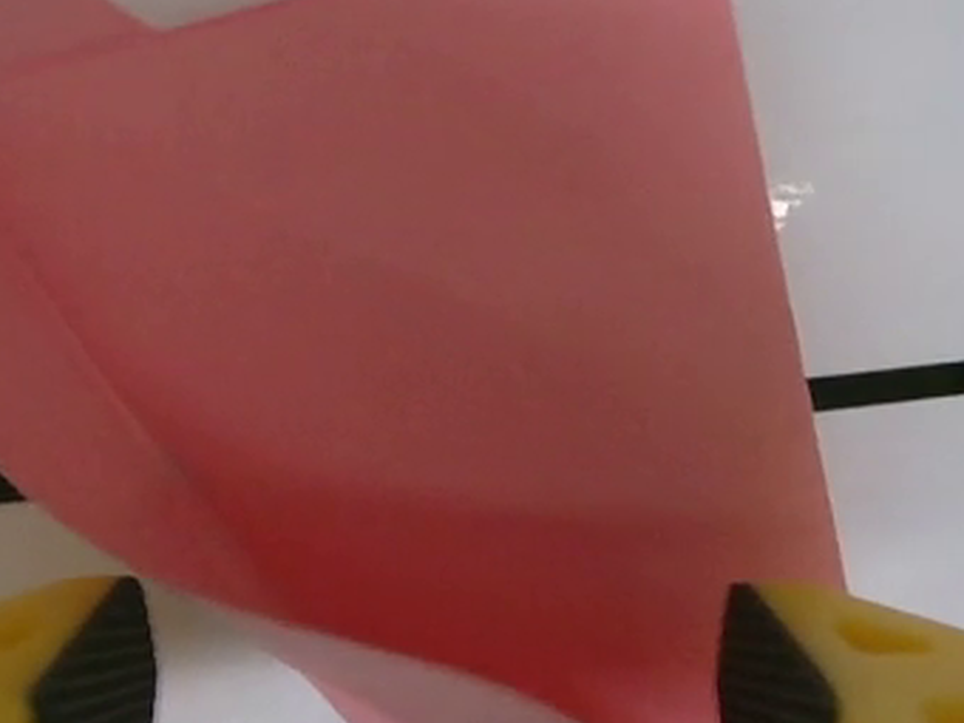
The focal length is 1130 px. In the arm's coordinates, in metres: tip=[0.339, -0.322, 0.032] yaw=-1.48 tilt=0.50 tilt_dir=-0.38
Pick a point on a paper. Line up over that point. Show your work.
Paper: at (358, 299)
Spot straight below the gripper: (384, 552)
Error right in the image: about -0.003 m
Error up in the image: about 0.026 m
Image right, in the arm's axes = (cos(yaw), sin(yaw)) = (cos(-1.48), sin(-1.48)) = (0.091, -0.996)
Image up, in the arm's axes = (-sin(yaw), cos(yaw)) = (0.996, 0.091)
Move = error right * image right + error up * image up = -0.003 * (0.091, -0.996) + 0.026 * (0.996, 0.091) = (0.026, 0.005) m
Goal = tip + move = (0.339, -0.322) + (0.026, 0.005) = (0.365, -0.317) m
Length of the move = sqrt(0.026^2 + 0.005^2) = 0.026 m
Already lined up (within 0.02 m)? 0.026 >= 0.02, so no
